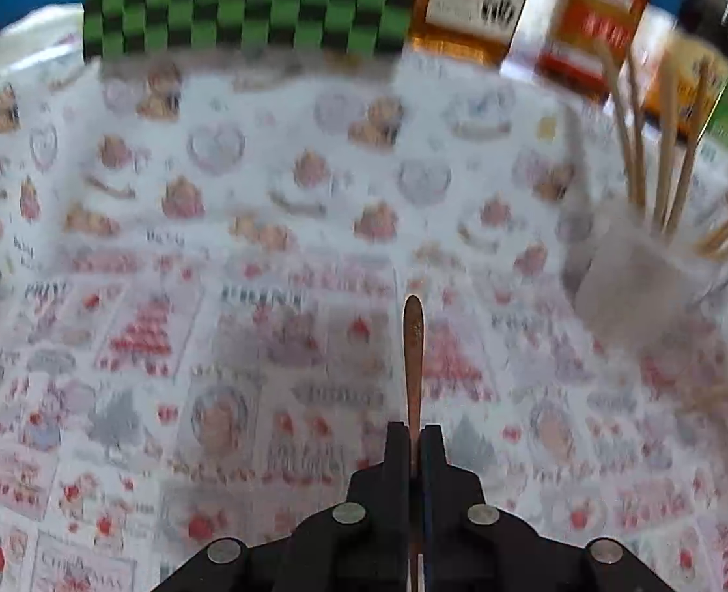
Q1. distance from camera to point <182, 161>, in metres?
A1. around 0.221m

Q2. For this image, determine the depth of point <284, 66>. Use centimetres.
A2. around 19.1cm

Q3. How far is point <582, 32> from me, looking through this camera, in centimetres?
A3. around 20.4cm

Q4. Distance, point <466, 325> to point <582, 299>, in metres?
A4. around 0.107m

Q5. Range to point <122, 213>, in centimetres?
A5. around 23.7cm

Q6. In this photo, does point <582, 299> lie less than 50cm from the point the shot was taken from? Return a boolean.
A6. true

